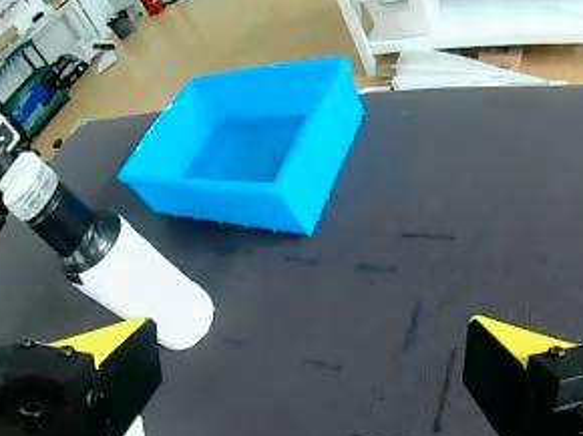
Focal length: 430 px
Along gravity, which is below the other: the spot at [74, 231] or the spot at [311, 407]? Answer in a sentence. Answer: Of the spot at [74, 231] and the spot at [311, 407], the spot at [311, 407] is lower.
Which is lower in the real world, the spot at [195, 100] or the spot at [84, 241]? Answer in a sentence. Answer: Of the spot at [195, 100] and the spot at [84, 241], the spot at [195, 100] is lower.
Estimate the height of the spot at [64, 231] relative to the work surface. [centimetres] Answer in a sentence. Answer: Relative to the work surface, the height of the spot at [64, 231] is 15.6 cm.
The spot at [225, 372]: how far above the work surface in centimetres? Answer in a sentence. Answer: Relative to the work surface, the height of the spot at [225, 372] is 0.0 cm.
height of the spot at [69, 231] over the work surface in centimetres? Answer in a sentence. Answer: Measured up from the work surface, the spot at [69, 231] is at 15.4 cm.
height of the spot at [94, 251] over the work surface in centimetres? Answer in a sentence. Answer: The spot at [94, 251] is 13.2 cm above the work surface.
